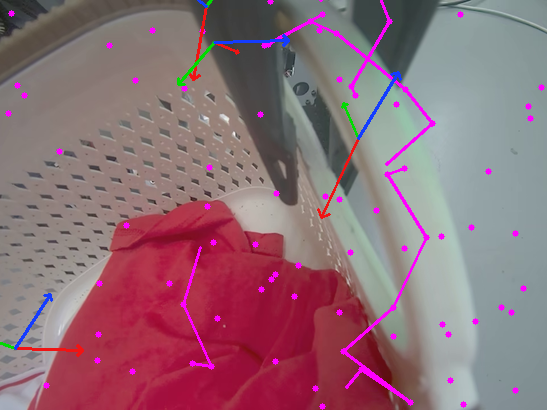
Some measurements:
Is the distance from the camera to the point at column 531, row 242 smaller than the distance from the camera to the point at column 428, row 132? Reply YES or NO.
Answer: YES
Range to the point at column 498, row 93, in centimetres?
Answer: The camera is separated from the point at column 498, row 93 by 45.7 centimetres.
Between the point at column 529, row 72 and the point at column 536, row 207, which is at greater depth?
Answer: From the camera's viewpoint, the farther of the point at column 529, row 72 and the point at column 536, row 207 is the point at column 529, row 72.
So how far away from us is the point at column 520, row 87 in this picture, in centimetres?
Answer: As far as I can tell, the point at column 520, row 87 is 44.8 centimetres from the camera.
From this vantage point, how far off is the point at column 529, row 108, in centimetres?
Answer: From the viewpoint of this photo, the point at column 529, row 108 is 43.5 centimetres away.
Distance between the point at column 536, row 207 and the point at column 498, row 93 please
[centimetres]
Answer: The estimated distance from the point at column 498, row 93 to the point at column 536, row 207 is 21.7 centimetres.
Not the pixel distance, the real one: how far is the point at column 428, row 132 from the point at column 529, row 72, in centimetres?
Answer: The distance separating the point at column 428, row 132 and the point at column 529, row 72 is roughly 21.9 centimetres.
